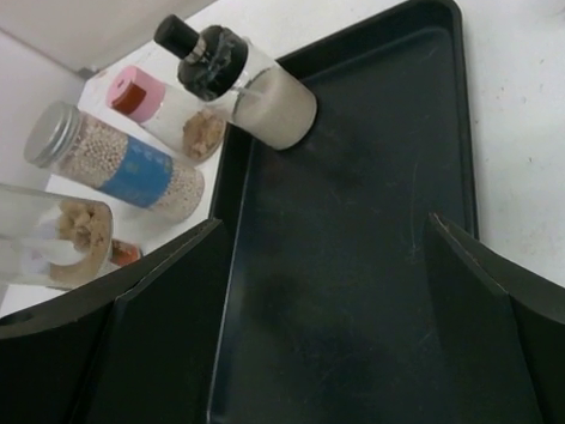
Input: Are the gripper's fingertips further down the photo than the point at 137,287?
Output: No.
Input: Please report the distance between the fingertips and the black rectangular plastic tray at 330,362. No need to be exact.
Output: From the end effector fingertips to the black rectangular plastic tray at 330,362 it is 8 inches.
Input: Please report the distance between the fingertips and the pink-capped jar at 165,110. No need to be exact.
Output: From the end effector fingertips to the pink-capped jar at 165,110 it is 14 inches.
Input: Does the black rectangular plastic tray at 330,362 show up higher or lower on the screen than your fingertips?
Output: The black rectangular plastic tray at 330,362 is lower in the picture.
